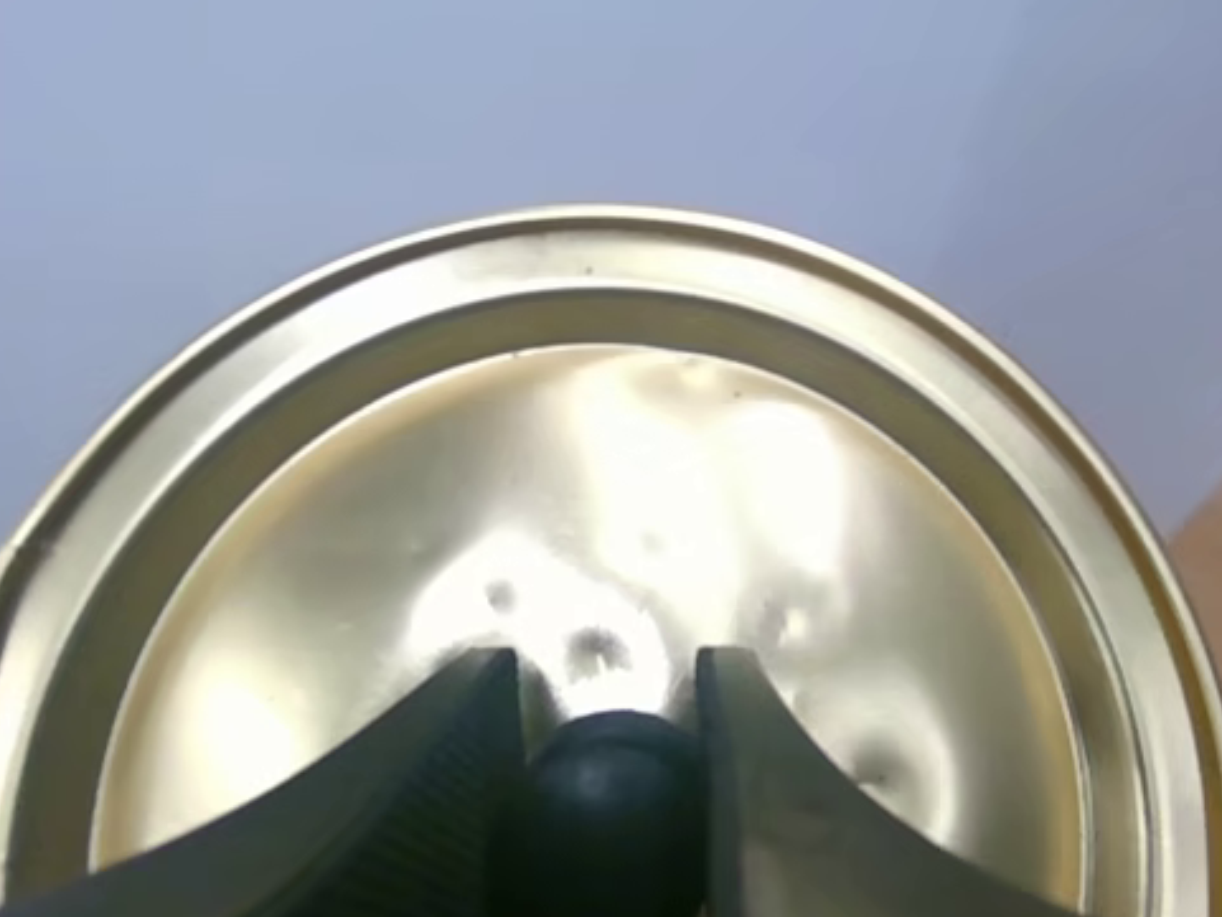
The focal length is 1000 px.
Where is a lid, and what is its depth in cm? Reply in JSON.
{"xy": [649, 420], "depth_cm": 14.5}
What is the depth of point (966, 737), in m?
0.140
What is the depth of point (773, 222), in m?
0.323
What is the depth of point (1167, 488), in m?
0.507
